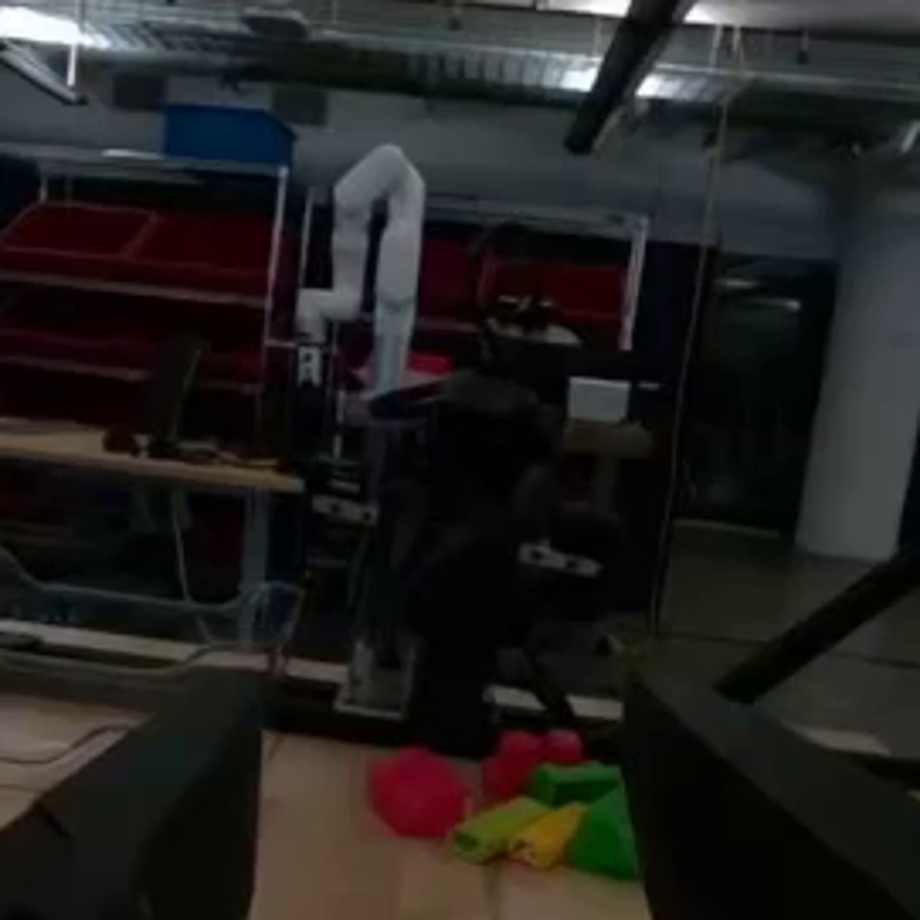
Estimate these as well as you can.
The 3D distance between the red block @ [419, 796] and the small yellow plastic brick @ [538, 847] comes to 72mm.
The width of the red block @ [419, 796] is 57mm.
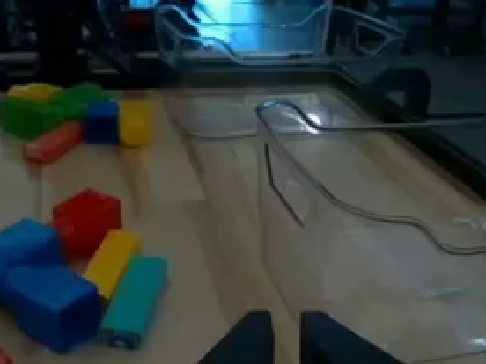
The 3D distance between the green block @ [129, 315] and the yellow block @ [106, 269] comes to 47mm.
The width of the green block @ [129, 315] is 26mm.
